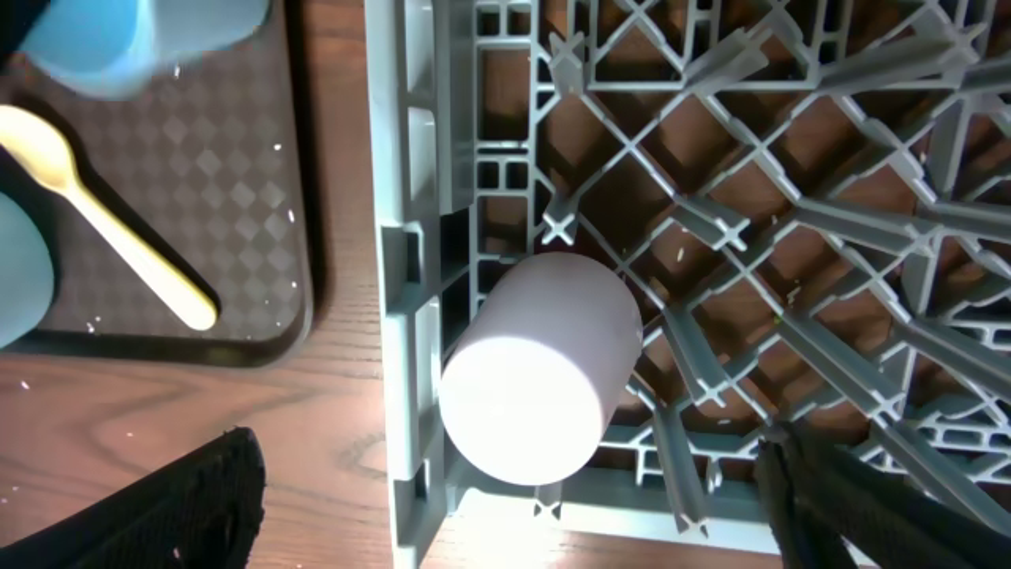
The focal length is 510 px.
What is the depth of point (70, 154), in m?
0.278
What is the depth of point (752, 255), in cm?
22.9
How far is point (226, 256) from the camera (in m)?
0.288
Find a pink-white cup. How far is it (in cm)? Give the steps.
Location: (537, 372)
Edges: (467, 331), (617, 405)
Size in the image = √((617 − 467)² + (405 − 331)²) = 167 px
True size ≈ 5.8 cm
Depth = focal length × true size / size in the image = 510 × 5.8 / 167 = 17.7 cm
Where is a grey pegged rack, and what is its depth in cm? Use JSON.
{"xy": [790, 207], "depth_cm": 23.2}
